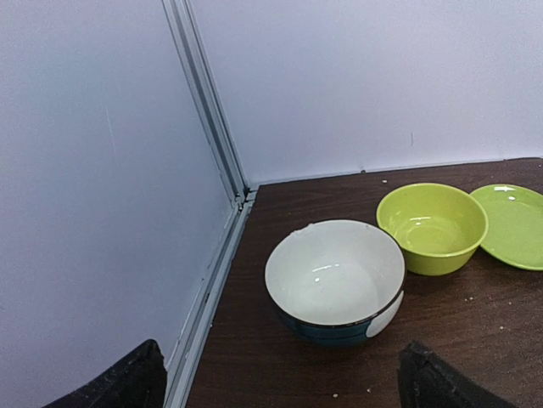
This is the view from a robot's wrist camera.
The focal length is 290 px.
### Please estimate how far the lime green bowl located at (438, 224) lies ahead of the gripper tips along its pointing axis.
About 7.6 in.

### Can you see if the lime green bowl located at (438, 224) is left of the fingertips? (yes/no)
No.

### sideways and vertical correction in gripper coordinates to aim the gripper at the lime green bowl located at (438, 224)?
Right: 6.9 in and down: 1.7 in.

